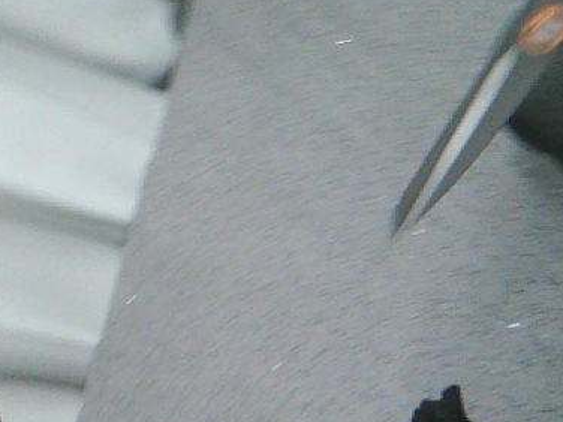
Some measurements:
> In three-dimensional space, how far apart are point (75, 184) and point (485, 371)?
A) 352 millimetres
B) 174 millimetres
A
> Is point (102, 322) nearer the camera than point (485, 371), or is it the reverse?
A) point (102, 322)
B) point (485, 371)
B
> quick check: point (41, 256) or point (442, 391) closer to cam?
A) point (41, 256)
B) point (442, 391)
B
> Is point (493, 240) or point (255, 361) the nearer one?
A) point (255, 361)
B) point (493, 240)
B
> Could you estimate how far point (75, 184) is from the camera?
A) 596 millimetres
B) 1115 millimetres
A
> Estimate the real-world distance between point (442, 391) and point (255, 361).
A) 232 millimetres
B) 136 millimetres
B
